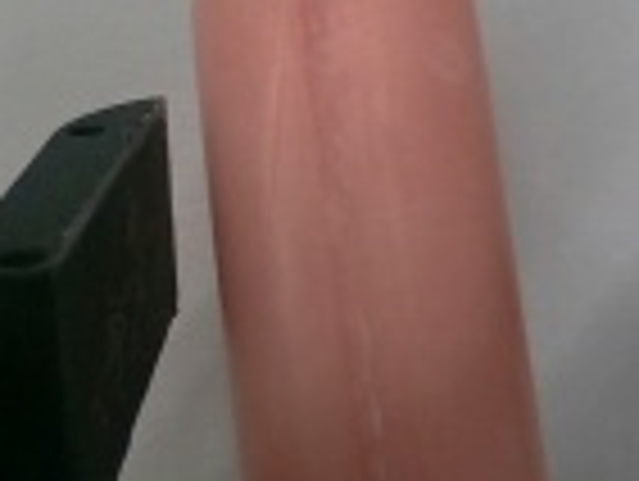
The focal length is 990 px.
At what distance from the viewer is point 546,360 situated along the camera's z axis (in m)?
0.14

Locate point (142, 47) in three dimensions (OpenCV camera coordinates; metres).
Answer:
(-0.027, -0.030, 0.151)

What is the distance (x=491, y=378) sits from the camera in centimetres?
9.2

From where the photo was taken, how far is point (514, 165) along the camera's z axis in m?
0.15

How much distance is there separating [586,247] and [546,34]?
0.110ft

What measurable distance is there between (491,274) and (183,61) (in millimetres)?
74

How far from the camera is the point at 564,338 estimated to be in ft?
0.47

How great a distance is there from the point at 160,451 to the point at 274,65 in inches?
2.75

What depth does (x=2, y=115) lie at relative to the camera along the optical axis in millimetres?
150

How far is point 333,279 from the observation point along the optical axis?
0.305ft

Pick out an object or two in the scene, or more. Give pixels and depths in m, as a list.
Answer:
- pink sausage (373, 292): 0.092 m

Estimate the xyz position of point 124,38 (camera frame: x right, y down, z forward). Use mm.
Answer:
(-30, -31, 151)

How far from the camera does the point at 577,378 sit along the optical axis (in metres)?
0.14

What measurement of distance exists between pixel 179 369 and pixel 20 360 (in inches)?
2.74

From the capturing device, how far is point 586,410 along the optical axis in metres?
0.14
